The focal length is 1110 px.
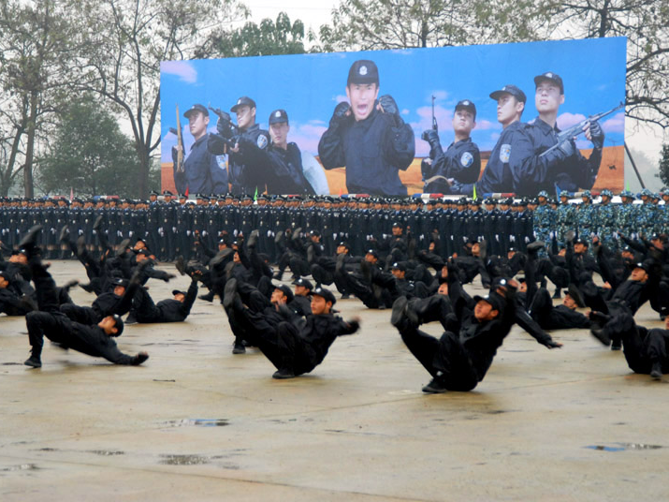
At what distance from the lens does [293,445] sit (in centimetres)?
766

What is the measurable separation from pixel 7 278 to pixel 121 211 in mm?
17274

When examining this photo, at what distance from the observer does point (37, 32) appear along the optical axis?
4894 centimetres

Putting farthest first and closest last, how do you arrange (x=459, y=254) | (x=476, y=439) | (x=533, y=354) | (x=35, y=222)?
(x=35, y=222) → (x=459, y=254) → (x=533, y=354) → (x=476, y=439)

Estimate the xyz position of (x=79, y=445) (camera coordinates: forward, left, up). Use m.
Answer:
(7.66, 1.76, -1.34)

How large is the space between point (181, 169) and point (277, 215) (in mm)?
10316

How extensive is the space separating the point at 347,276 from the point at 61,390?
8697 mm

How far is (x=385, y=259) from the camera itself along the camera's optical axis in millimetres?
21018

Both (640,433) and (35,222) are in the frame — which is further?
(35,222)

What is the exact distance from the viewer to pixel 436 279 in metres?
16.2

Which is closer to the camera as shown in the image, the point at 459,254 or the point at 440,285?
the point at 440,285

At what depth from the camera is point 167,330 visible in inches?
616

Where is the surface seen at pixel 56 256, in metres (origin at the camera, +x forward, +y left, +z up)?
(35.17, 8.80, -0.16)

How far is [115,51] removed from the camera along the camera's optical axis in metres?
49.9

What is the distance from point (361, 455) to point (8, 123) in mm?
47281

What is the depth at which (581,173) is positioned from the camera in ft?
106

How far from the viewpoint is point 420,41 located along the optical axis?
45.4 meters

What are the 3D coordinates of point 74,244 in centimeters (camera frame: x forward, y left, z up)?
(1901, 445, 10)

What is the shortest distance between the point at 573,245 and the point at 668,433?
9.87m

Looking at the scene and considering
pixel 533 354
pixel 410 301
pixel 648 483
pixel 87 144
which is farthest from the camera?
pixel 87 144

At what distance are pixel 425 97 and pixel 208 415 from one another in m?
27.5

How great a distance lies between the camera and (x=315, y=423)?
8.55m
